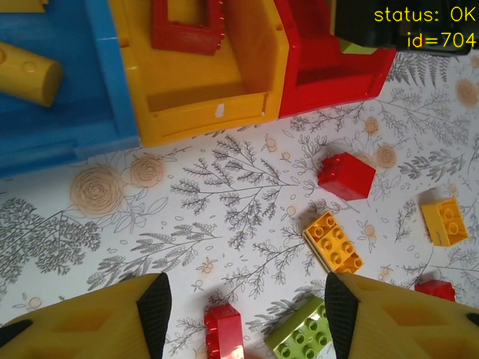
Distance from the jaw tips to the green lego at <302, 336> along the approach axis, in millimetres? 94 millimeters
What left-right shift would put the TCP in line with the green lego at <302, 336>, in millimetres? right 49 millimeters
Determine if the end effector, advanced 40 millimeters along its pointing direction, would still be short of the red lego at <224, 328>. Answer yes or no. yes
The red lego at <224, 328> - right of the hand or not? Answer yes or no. no
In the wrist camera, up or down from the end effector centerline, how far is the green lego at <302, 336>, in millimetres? down 155 millimeters
